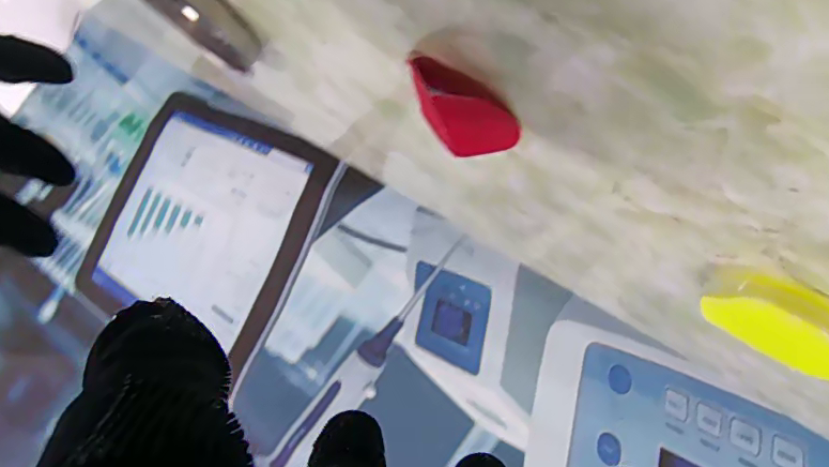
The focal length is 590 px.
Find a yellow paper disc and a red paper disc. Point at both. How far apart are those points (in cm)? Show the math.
Yellow paper disc: pixel (794, 334), depth: about 28.3 cm
Red paper disc: pixel (463, 113), depth: about 30.1 cm
Difference across the image: about 19.6 cm
Depth difference = 30.1 - 28.3 = 1.8 cm
Distance = sqrt(difference across the image^2 + depth difference^2) = sqrt(19.6^2 + 1.8^2) = 19.7 cm
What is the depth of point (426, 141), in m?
0.426
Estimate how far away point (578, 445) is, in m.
0.579
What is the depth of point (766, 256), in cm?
26.6
